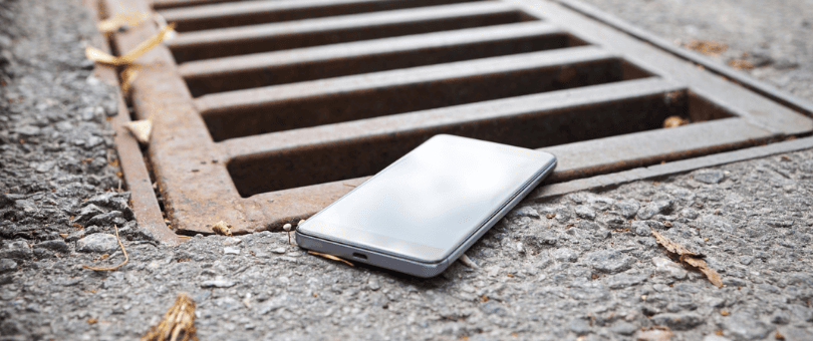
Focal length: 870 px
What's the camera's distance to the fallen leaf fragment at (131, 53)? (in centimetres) Roughly 63.7 centimetres.
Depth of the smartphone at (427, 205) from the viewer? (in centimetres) Roughly 40.8 centimetres.
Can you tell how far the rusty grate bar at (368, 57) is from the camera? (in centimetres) Roughly 64.4 centimetres.
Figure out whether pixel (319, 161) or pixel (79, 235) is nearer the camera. Pixel (79, 235).
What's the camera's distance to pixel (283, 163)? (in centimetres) Roughly 50.1 centimetres.
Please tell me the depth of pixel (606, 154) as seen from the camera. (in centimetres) Roughly 48.8 centimetres.
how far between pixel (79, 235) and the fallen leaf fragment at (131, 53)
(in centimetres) Roughly 25.6 centimetres.
